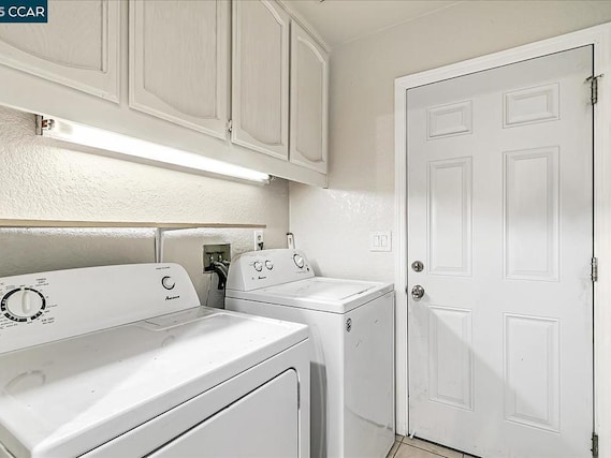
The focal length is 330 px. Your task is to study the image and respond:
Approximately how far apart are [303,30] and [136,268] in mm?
1622

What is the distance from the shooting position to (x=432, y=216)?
6.39ft

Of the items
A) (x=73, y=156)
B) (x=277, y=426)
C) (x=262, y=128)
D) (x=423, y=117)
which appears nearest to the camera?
(x=277, y=426)

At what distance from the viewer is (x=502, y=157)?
1.76 meters

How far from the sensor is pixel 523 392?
1711mm

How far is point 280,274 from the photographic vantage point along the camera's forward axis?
6.28ft

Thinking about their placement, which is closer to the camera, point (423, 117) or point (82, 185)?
point (82, 185)

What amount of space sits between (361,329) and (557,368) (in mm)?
1003

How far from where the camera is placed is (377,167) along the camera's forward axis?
2.12 metres

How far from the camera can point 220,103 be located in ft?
4.48

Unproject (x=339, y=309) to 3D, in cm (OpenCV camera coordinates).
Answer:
(14, 34, 138)

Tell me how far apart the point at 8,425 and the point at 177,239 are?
42.2 inches

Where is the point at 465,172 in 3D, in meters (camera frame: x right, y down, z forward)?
(0.90, -0.32, 1.86)

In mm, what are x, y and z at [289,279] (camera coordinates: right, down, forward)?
(-98, 303, 1969)

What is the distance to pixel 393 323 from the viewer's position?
200 cm

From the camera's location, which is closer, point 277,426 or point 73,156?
point 277,426

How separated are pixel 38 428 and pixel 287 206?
6.39 feet

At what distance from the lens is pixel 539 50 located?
5.50 feet

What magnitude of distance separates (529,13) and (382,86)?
2.62ft

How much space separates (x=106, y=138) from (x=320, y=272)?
5.03 ft

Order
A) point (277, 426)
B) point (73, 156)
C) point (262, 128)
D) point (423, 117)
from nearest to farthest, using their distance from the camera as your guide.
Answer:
point (277, 426) < point (73, 156) < point (262, 128) < point (423, 117)

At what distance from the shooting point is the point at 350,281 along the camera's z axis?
2.06m

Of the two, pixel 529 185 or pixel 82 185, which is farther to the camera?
pixel 529 185
